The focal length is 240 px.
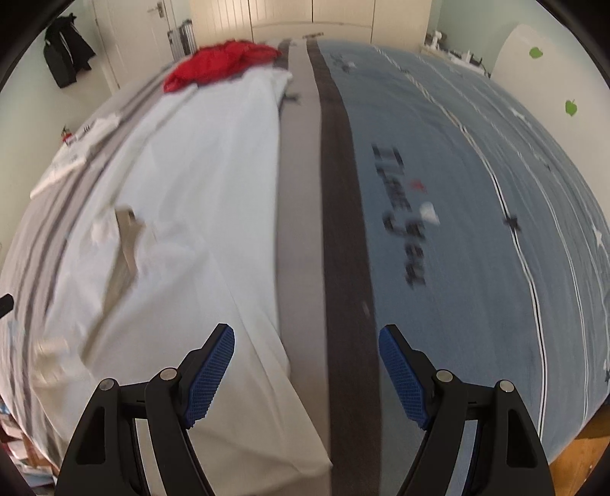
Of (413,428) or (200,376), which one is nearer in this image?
(200,376)

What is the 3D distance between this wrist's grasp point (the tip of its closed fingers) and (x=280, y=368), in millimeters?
60

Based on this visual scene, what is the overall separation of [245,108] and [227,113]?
0.032 meters

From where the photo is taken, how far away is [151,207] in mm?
237

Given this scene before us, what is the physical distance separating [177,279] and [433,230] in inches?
10.25

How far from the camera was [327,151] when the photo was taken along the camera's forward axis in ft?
0.872

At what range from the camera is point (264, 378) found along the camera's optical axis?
0.539ft

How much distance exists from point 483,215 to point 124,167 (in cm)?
54.0

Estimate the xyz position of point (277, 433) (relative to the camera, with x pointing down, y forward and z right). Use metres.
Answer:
(0.127, 0.147, -0.022)

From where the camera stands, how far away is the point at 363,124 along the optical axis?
0.300 meters

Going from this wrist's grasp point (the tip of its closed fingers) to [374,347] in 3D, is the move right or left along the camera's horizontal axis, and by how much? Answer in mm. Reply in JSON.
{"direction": "right", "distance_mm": 54}

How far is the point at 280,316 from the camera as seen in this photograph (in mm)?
189

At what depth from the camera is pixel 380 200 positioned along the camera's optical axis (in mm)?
234

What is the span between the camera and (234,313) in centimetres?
18.1

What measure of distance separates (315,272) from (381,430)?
147 millimetres

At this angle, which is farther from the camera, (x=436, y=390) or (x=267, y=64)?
(x=267, y=64)

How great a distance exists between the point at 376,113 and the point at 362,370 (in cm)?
38.1

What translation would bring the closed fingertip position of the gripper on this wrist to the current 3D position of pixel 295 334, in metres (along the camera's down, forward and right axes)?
(0.018, 0.054, -0.010)

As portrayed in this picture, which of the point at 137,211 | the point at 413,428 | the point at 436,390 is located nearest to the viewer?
the point at 436,390

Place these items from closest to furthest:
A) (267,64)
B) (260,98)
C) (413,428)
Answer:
(413,428)
(260,98)
(267,64)

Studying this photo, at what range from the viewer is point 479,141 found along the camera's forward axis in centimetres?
31.1

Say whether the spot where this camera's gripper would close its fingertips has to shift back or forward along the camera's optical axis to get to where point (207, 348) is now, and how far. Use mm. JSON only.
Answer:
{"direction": "back", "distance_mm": 43}

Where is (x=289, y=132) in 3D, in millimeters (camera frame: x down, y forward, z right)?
(-185, 288, -23)

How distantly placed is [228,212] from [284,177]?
0.241 feet

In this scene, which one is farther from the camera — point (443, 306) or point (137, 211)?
point (137, 211)

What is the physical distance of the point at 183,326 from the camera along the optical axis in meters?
0.178

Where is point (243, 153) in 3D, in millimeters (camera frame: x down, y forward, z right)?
(-142, 267, -79)
